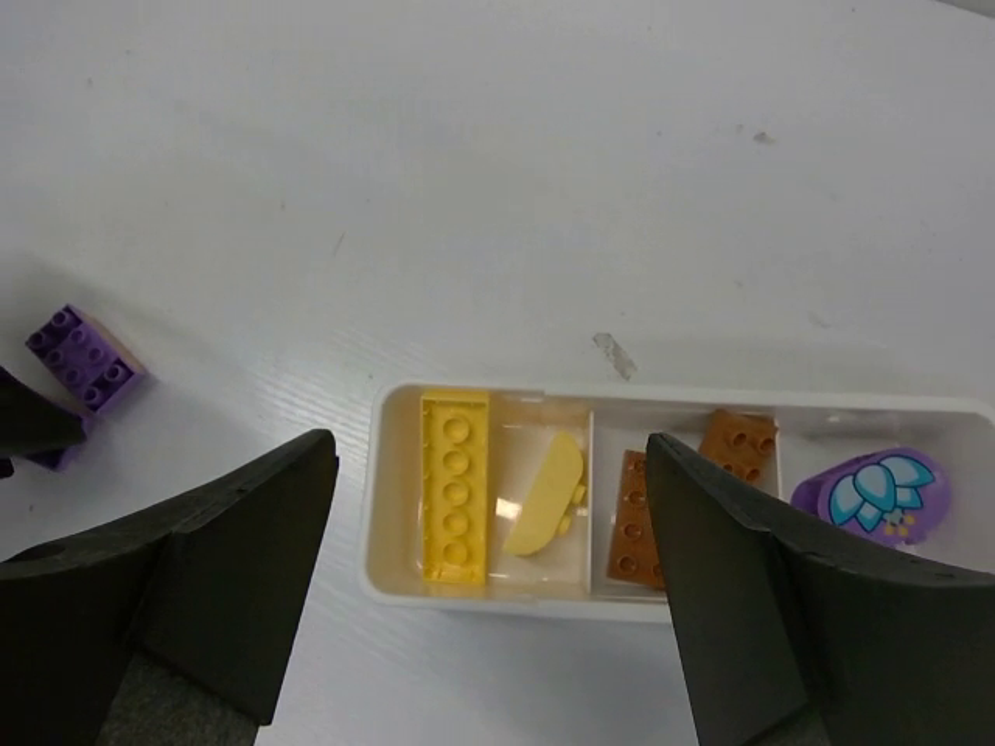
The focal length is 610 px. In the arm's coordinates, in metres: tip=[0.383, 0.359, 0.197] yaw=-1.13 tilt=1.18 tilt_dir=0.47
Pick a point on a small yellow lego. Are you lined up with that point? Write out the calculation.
Small yellow lego: at (557, 488)
Where the gripper would land, going straight down: (519, 501)
Offset right in the image ≈ 0.017 m
Offset up in the image ≈ 0.006 m
Image right, in the arm's axes = (cos(yaw), sin(yaw)) = (cos(-1.13), sin(-1.13)) = (0.427, -0.904)
Image up, in the arm's axes = (-sin(yaw), cos(yaw)) = (0.904, 0.427)
Move = offset right · image right + offset up · image up = 0.017 · (0.427, -0.904) + 0.006 · (0.904, 0.427) = (0.013, -0.013) m
New position = tip + move = (0.383, 0.359) + (0.013, -0.013) = (0.396, 0.346) m
Length of the move = √(0.013² + (-0.013)²) = 0.018 m
Lined up (within 0.02 m)? 0.018 < 0.02, so yes
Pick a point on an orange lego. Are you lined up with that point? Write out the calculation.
Orange lego: at (737, 442)
Where the gripper would land, going straight down: (519, 501)
Offset right in the image ≈ 0.099 m
Offset up in the image ≈ 0.025 m
Image right, in the arm's axes = (cos(yaw), sin(yaw)) = (cos(-1.13), sin(-1.13)) = (0.427, -0.904)
Image up, in the arm's axes = (-sin(yaw), cos(yaw)) = (0.904, 0.427)
Move = offset right · image right + offset up · image up = 0.099 · (0.427, -0.904) + 0.025 · (0.904, 0.427) = (0.065, -0.079) m
New position = tip + move = (0.383, 0.359) + (0.065, -0.079) = (0.448, 0.280) m
Length of the move = √(0.065² + (-0.079)²) = 0.102 m
Lined up (within 0.02 m)? 0.102 ≥ 0.02, so no
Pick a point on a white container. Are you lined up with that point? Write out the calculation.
White container: at (824, 428)
Where the gripper would land, going straight down: (519, 501)
Offset right in the image ≈ 0.147 m
Offset up in the image ≈ 0.036 m
Image right, in the arm's axes = (cos(yaw), sin(yaw)) = (cos(-1.13), sin(-1.13)) = (0.427, -0.904)
Image up, in the arm's axes = (-sin(yaw), cos(yaw)) = (0.904, 0.427)
Move = offset right · image right + offset up · image up = 0.147 · (0.427, -0.904) + 0.036 · (0.904, 0.427) = (0.095, -0.118) m
New position = tip + move = (0.383, 0.359) + (0.095, -0.118) = (0.478, 0.241) m
Length of the move = √(0.095² + (-0.118)²) = 0.151 m
Lined up (within 0.02 m)? 0.151 ≥ 0.02, so no
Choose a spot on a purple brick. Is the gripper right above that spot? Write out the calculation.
Purple brick: at (90, 364)
Where the gripper would land, going straight down: (519, 501)
Offset right in the image ≈ -0.234 m
Offset up in the image ≈ 0.074 m
Image right, in the arm's axes = (cos(yaw), sin(yaw)) = (cos(-1.13), sin(-1.13)) = (0.427, -0.904)
Image up, in the arm's axes = (-sin(yaw), cos(yaw)) = (0.904, 0.427)
Move = offset right · image right + offset up · image up = -0.234 · (0.427, -0.904) + 0.074 · (0.904, 0.427) = (-0.033, 0.243) m
New position = tip + move = (0.383, 0.359) + (-0.033, 0.243) = (0.350, 0.602) m
Length of the move = √((-0.033)² + 0.243²) = 0.245 m
Lined up (within 0.02 m)? 0.245 ≥ 0.02, so no
